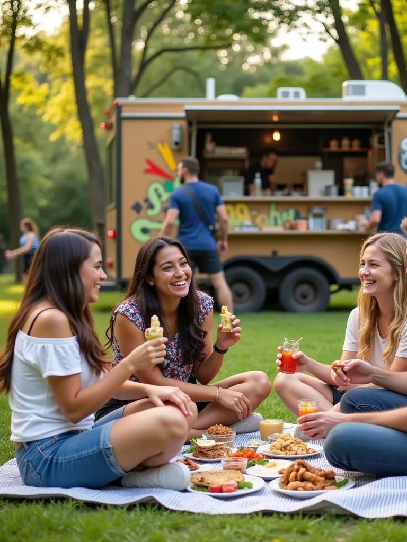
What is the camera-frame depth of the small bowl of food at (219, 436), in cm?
444.9
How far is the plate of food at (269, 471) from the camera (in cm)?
399.6
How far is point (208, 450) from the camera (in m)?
4.262
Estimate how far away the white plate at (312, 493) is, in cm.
350.6
